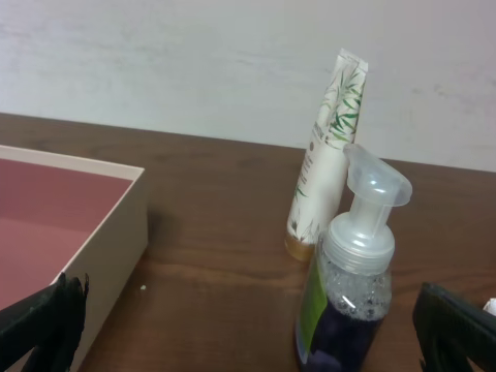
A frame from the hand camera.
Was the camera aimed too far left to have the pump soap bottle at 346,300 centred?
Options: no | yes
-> yes
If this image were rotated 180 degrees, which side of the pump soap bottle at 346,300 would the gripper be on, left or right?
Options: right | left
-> right
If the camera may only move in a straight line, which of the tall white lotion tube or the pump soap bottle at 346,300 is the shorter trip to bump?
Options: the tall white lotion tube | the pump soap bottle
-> the pump soap bottle
